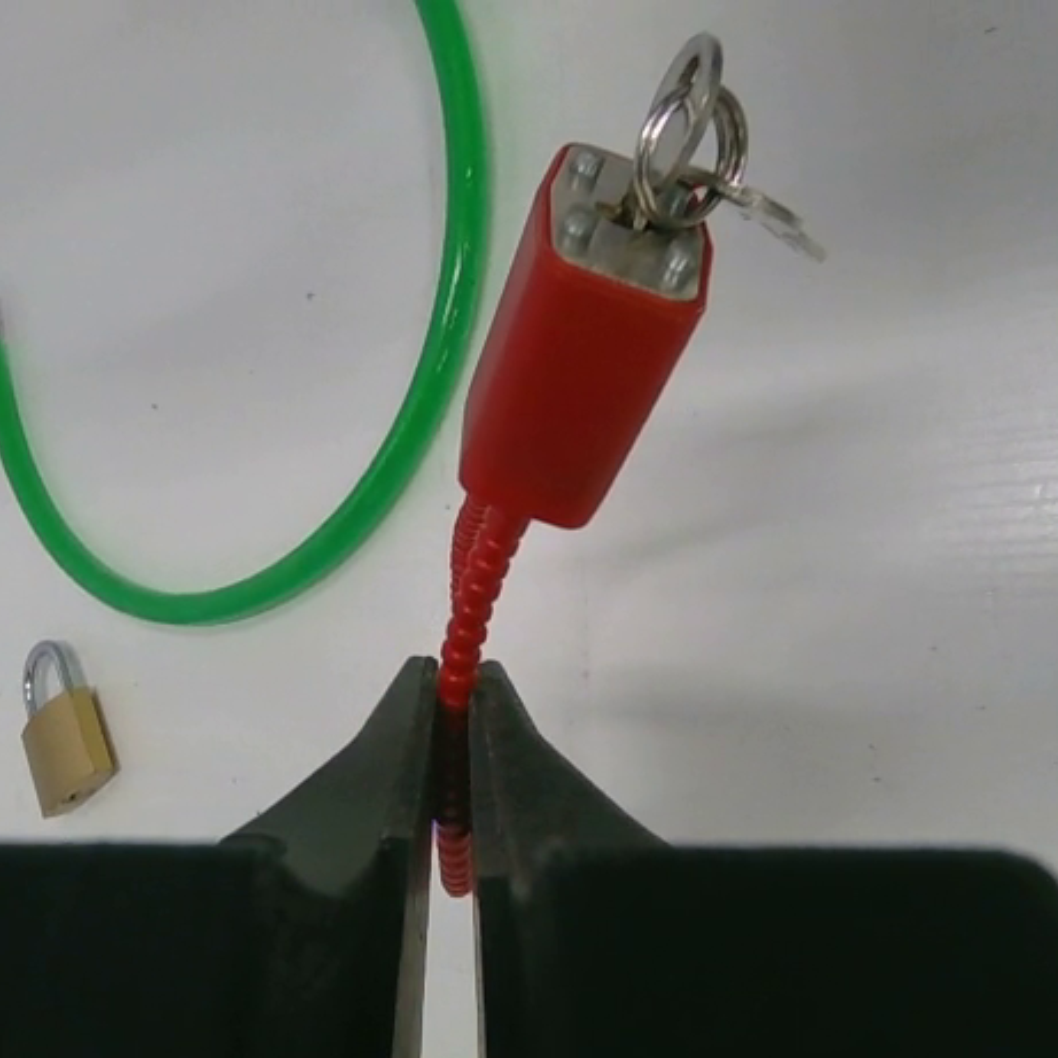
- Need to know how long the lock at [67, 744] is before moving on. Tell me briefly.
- Physically, the lock at [67, 744] is about 75 mm in length.
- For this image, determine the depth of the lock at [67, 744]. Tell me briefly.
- From the viewpoint of this photo, the lock at [67, 744] is 369 mm away.
